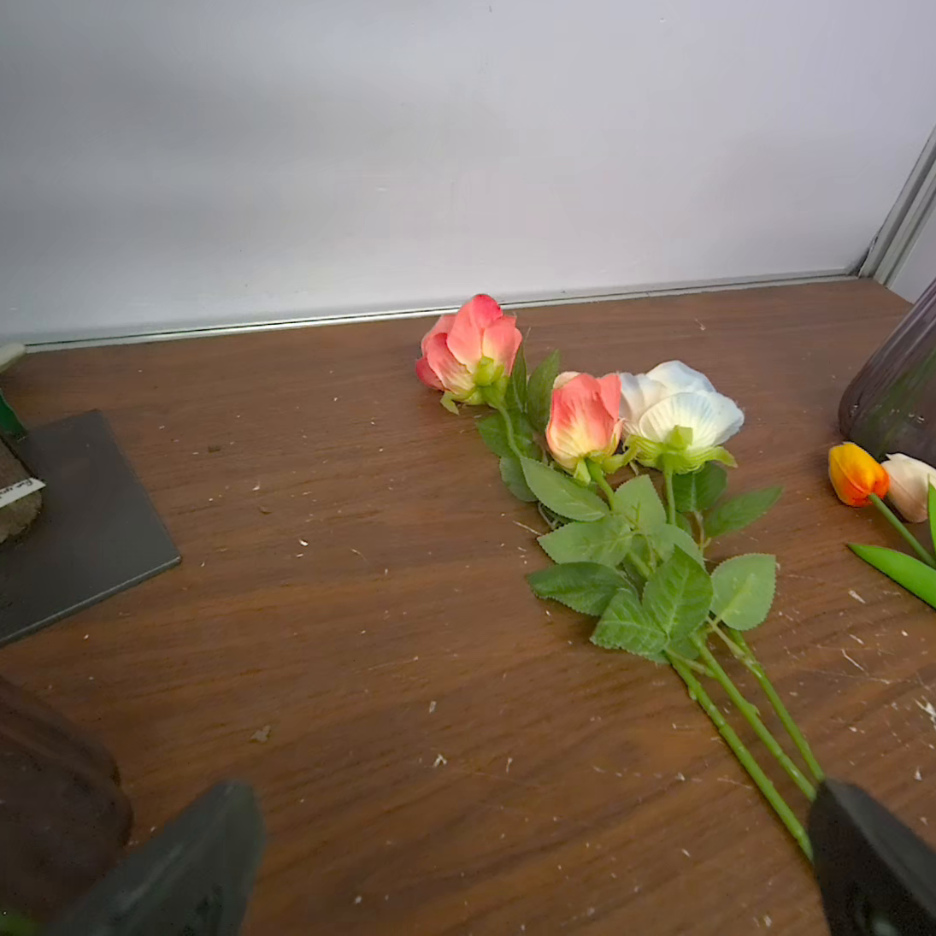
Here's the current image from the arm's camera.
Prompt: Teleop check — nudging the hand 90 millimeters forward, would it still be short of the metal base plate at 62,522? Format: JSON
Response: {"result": true}

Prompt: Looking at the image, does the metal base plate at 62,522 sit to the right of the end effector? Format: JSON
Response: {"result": false}

